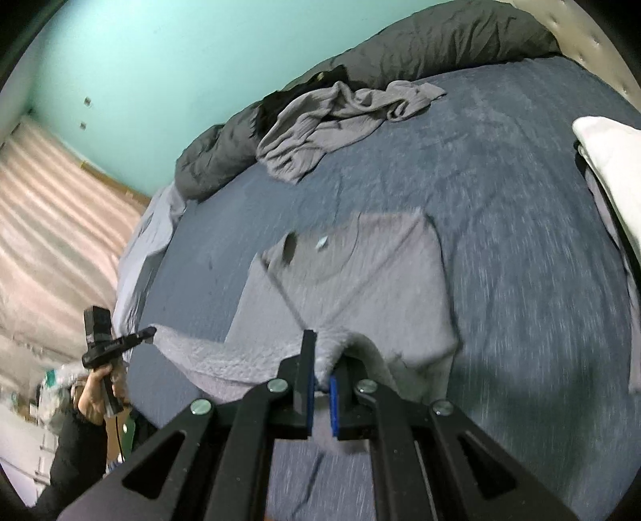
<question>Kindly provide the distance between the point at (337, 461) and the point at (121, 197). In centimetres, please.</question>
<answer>231.5 cm</answer>
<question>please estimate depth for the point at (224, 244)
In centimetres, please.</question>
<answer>76.5 cm</answer>
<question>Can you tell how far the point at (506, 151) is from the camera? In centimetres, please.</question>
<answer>31.3 cm</answer>
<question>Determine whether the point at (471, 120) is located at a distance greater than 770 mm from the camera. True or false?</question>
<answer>False</answer>
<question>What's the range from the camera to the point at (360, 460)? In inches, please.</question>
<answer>9.8 in</answer>
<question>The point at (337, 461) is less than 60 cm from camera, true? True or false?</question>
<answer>True</answer>
